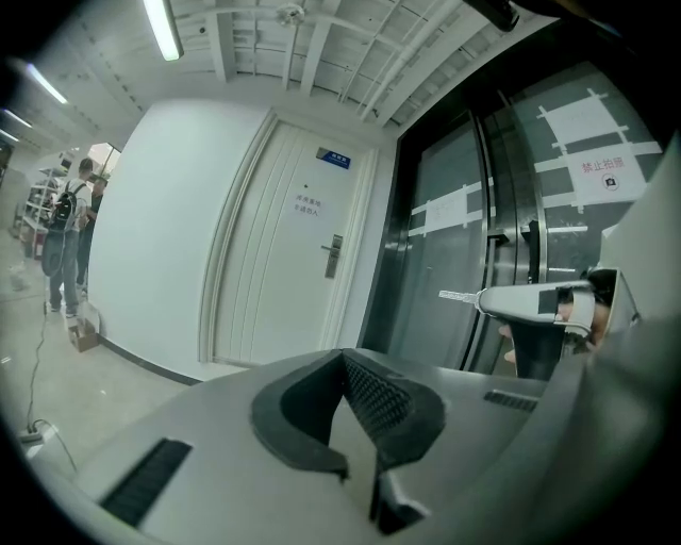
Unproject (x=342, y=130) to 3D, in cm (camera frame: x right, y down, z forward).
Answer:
(0.1, -123.2, 113.4)

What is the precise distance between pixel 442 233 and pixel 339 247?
0.718m

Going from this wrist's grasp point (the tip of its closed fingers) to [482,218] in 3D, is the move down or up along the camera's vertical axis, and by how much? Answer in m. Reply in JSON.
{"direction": "up", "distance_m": 0.286}

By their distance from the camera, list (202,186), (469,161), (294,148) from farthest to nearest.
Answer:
1. (294,148)
2. (202,186)
3. (469,161)

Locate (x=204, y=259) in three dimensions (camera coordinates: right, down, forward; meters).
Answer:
(-0.958, -0.088, 0.924)

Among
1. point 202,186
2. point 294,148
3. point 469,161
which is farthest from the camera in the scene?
point 294,148

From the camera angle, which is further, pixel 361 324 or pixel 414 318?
pixel 361 324

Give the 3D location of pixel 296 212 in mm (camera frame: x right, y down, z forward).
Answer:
(-338, -441, 1126)

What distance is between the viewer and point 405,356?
940 mm

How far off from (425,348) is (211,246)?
4.975 ft

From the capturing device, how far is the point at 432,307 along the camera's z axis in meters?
0.843

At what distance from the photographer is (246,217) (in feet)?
3.382

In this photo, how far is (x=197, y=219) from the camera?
0.887 m

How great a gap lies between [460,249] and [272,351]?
4.718ft

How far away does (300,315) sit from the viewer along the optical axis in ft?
3.851

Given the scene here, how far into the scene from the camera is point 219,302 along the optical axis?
1.002 meters

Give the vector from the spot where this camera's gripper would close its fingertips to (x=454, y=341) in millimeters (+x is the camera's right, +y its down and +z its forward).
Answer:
(539, 284, 541)

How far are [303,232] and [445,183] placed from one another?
3.420 feet

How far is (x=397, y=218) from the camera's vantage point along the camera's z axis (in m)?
1.229

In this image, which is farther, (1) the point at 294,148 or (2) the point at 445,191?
(1) the point at 294,148

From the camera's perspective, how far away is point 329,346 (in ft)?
3.956

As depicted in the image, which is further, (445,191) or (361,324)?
(361,324)

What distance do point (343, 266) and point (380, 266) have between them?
11.29 inches

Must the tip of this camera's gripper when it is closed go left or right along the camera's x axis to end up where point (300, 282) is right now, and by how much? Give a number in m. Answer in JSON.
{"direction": "left", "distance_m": 0.314}

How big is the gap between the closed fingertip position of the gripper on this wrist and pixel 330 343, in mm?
1216

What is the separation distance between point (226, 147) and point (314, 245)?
41.74 inches

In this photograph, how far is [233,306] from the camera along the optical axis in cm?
103.4
